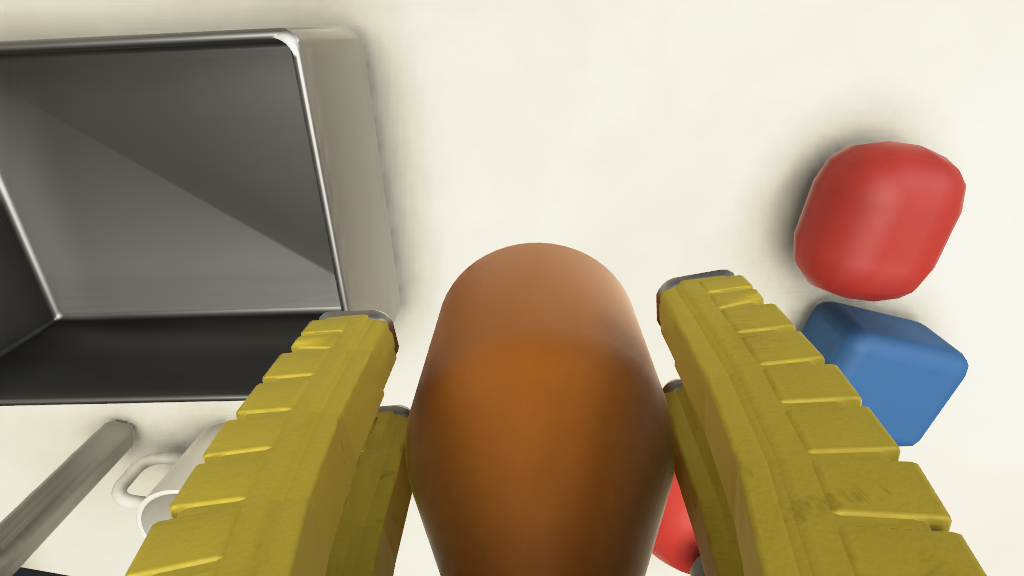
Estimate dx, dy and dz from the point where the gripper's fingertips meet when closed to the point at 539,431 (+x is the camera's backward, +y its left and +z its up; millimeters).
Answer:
(31, -1, -6)

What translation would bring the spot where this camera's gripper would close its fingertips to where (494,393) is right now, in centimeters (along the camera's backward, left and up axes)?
(2.4, 0.9, 0.0)

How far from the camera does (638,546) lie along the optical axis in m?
0.109

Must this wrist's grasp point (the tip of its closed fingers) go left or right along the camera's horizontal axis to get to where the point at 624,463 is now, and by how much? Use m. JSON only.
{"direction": "right", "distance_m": 0.018}

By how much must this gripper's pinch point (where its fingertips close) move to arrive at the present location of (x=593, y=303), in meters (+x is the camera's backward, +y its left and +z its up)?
(-0.007, -0.017, 0.019)

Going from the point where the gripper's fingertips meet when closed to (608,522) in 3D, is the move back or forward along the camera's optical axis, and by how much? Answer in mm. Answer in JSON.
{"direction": "back", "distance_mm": 40}

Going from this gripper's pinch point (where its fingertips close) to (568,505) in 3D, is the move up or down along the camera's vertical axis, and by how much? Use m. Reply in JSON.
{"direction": "down", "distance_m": 0.018}

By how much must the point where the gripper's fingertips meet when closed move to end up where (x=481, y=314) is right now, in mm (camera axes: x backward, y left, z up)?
(-2, 13, 16)

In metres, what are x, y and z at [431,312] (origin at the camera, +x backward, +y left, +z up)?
(-0.473, 0.068, -0.021)

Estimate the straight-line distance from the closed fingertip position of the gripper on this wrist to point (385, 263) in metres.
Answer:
0.296

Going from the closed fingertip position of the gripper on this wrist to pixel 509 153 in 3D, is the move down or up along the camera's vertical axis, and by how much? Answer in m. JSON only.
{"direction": "up", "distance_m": 0.122}

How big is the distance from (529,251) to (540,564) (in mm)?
100

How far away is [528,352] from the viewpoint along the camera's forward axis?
0.127 metres

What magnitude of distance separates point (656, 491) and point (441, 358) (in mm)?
59

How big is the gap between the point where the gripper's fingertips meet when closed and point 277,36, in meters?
0.227

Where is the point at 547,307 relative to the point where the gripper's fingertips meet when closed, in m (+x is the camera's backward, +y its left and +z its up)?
(0.002, -0.004, 0.018)

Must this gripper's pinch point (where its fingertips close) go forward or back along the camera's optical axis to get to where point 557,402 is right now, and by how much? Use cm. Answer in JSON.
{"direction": "back", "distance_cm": 2.7}

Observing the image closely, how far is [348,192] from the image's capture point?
13.41 inches

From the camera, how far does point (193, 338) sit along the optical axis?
17.22 inches

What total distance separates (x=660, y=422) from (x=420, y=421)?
0.183 ft
